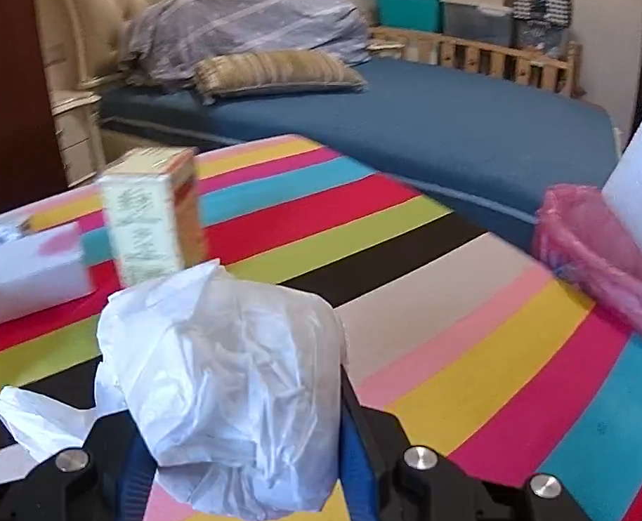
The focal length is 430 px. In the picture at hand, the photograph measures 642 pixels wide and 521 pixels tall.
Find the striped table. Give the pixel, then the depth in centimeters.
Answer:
[459,371], 25.4 centimeters

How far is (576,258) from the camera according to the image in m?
0.330

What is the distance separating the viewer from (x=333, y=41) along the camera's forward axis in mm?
1951

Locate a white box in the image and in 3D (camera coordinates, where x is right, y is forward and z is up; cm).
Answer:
[35,273], at (-20.1, 26.0, -0.8)

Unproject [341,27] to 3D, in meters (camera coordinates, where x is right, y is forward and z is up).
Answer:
(0.138, 1.950, 1.157)

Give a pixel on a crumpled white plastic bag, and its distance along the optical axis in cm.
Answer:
(228, 392), 8.6 cm

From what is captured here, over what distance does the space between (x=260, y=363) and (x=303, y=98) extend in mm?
1346

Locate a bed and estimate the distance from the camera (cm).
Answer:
(423, 126), 112.6 cm

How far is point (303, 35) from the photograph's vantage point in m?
1.798

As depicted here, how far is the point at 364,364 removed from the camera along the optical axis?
0.838 ft

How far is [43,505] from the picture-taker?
0.175 feet

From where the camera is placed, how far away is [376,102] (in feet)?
4.316

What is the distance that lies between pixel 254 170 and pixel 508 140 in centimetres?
86.4

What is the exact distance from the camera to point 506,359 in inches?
10.30

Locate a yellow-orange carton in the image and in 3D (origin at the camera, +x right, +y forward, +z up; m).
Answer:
(154, 213), at (-0.102, 0.255, 0.030)

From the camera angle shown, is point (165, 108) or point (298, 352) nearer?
point (298, 352)

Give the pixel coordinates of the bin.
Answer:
[627, 273]

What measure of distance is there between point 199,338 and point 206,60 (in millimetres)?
1547

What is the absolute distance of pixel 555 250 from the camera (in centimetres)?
35.6

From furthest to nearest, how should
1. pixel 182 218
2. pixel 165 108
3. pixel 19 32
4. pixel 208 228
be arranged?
1. pixel 165 108
2. pixel 19 32
3. pixel 208 228
4. pixel 182 218

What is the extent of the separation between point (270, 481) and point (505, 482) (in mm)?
162

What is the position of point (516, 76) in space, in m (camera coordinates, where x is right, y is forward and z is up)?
(1.479, 2.749, 1.328)

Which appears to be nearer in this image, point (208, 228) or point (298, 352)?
point (298, 352)
